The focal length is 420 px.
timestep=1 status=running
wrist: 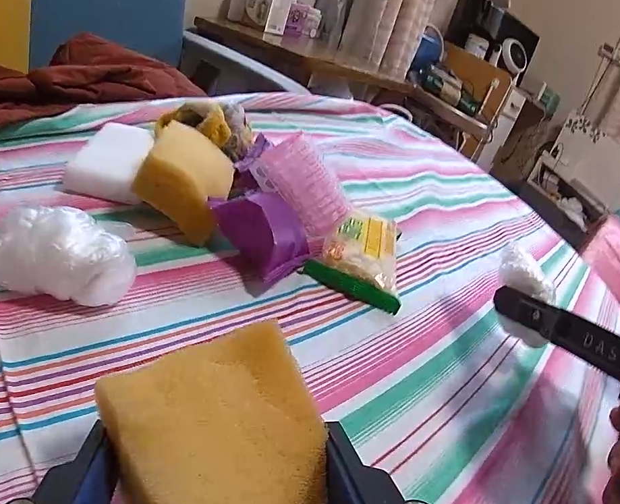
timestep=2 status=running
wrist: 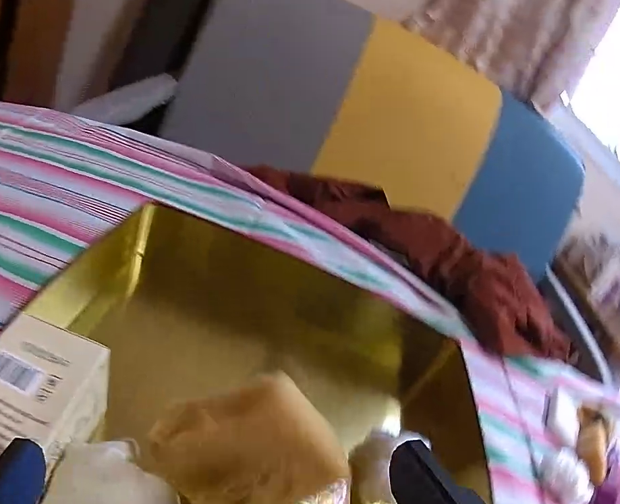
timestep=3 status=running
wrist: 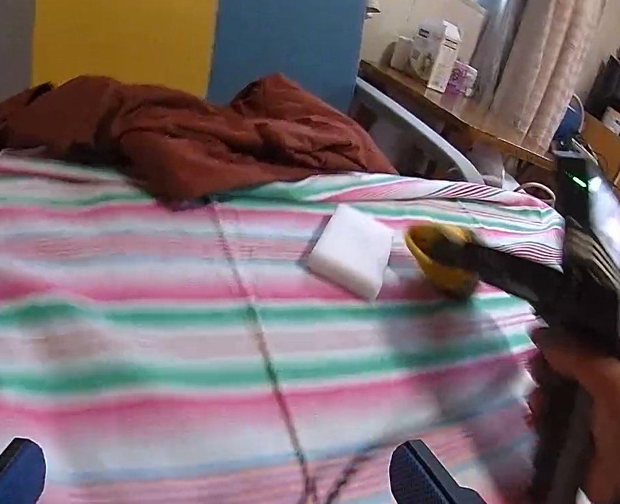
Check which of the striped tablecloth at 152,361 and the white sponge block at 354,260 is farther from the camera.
That would be the white sponge block.
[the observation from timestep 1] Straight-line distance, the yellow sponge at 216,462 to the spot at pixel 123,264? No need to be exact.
Around 11 cm, point to point.
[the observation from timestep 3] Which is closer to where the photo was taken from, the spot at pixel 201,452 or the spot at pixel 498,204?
Closer: the spot at pixel 201,452
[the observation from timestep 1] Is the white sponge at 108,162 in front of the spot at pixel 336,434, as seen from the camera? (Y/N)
N
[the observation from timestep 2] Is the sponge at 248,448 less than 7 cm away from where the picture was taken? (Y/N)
N
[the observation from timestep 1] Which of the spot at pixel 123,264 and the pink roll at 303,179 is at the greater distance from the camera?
The pink roll at 303,179 is deeper.
